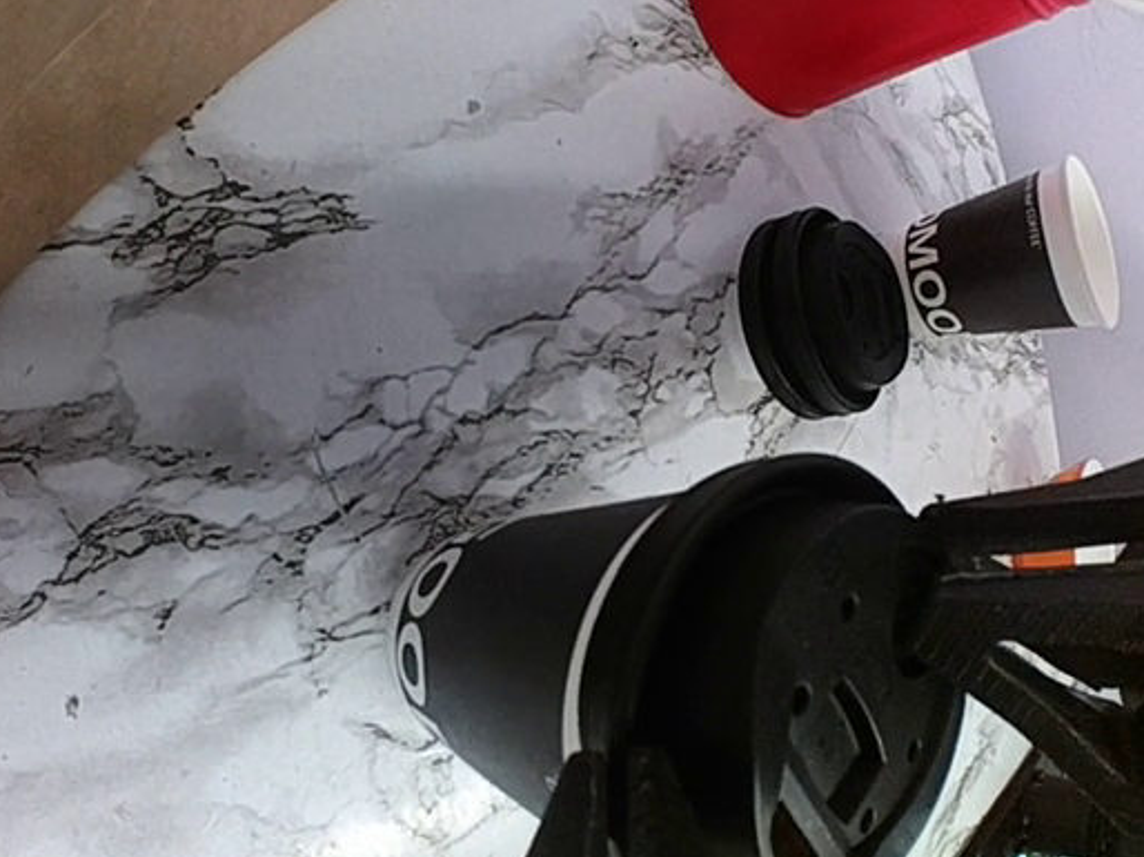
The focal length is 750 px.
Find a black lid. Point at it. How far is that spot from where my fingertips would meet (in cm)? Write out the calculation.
Where the fingertips would meet: pixel (617, 779), depth ≈ 9.3 cm
Black lid: pixel (822, 294), depth ≈ 27.8 cm
Ahead = object depth − fingertip depth = 27.8 − 9.3 = 18.5 cm
Right of the fingertips ≈ 8.0 cm
Down from the fingertips ≈ -8.9 cm
Distance = √(ahead² + right² + down²) = √(18.5² + 8.0² + (-8.9)²) = 22.0 cm
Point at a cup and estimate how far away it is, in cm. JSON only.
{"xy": [1013, 261], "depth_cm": 31.8}
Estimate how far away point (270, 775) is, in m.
0.156
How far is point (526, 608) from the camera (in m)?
0.122
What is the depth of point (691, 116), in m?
0.291
